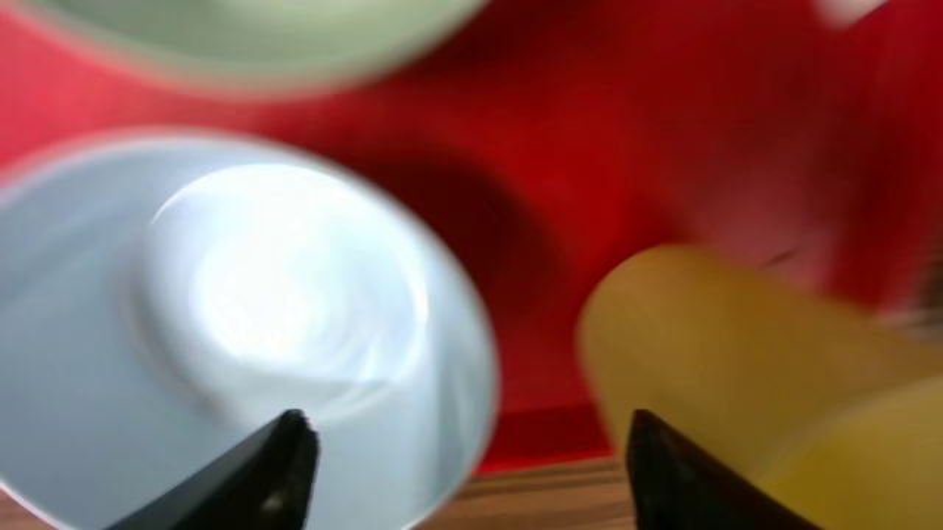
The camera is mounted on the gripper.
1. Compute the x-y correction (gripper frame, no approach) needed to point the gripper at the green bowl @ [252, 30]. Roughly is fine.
The gripper should go 5 cm to the left and 7 cm up.
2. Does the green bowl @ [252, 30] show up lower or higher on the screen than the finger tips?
The green bowl @ [252, 30] is higher in the picture.
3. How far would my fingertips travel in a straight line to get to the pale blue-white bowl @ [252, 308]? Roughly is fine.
My estimate: 9 cm.
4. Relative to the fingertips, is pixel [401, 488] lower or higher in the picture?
In the picture, pixel [401, 488] appears lower than the fingertips.
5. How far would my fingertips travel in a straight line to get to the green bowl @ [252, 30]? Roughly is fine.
My estimate: 11 cm.
